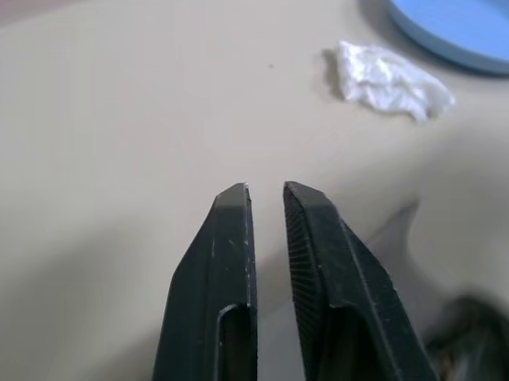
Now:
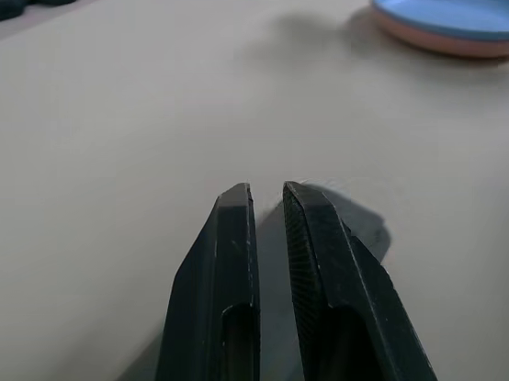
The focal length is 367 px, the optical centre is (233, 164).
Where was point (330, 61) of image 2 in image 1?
out of view
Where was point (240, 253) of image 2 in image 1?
on the gripper
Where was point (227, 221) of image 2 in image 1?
on the gripper
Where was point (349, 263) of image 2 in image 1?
on the gripper
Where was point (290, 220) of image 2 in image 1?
on the gripper
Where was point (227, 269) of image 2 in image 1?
on the gripper
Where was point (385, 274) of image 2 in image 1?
on the gripper
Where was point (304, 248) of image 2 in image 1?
on the gripper
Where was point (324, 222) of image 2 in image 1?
on the gripper
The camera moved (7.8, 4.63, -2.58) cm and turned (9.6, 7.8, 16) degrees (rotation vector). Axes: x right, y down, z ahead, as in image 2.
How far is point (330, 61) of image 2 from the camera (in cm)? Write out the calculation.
In image 1: out of view, so can't triangulate
Depth: about 36.6 cm
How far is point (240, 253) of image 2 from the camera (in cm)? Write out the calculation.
In image 1: it moves with the camera, so can't triangulate
Depth: about 6.6 cm
